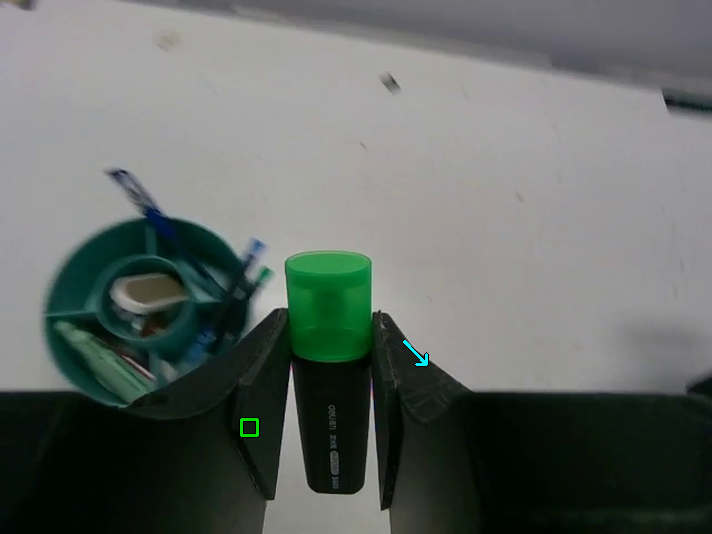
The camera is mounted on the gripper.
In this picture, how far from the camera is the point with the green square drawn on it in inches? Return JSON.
{"answer_in": 3.1}
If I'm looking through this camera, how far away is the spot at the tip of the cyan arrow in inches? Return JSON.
{"answer_in": 3.8}
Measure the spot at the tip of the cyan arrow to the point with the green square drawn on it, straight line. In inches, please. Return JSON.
{"answer_in": 1.6}
